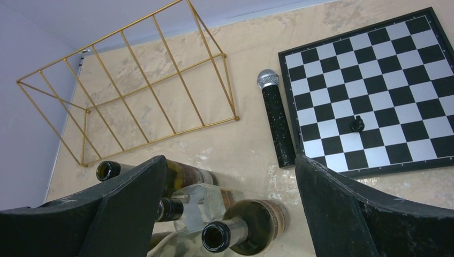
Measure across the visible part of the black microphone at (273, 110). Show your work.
Real size ≈ 22.1 cm
Edge pixels: (265, 69), (286, 166)
Size in the image = √((286 - 265)² + (166 - 69)²) = 99 px
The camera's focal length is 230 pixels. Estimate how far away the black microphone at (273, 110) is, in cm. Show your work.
Distance from the camera = focal length · real size / size in the image = 230 · 22.1 / 99 = 51.3 cm
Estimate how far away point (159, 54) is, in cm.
73.7
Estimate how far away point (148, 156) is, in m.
0.640
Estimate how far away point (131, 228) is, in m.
0.098
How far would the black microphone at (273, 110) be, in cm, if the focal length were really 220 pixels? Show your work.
Distance from the camera = focal length · real size / size in the image = 220 · 22.1 / 99 = 49.1 cm
